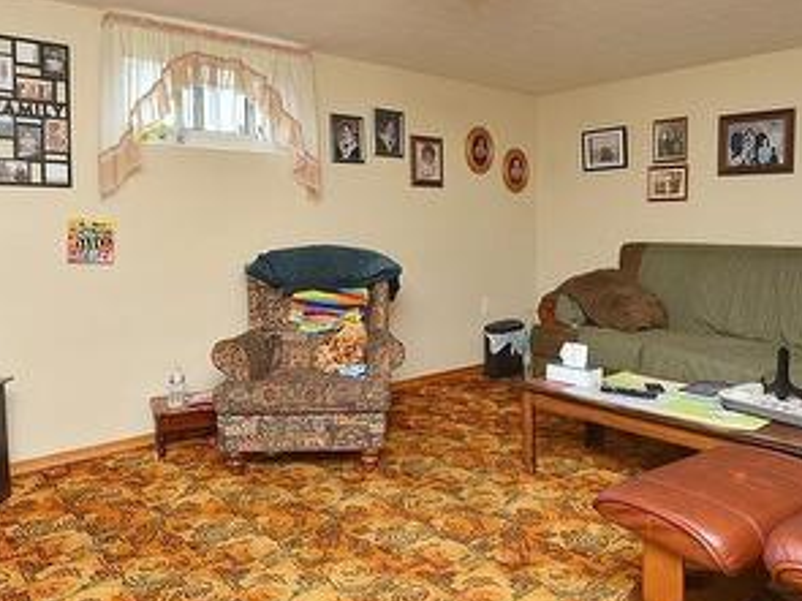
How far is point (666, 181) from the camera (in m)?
4.836
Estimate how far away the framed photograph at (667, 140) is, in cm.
479.5
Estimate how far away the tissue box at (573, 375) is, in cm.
303.1
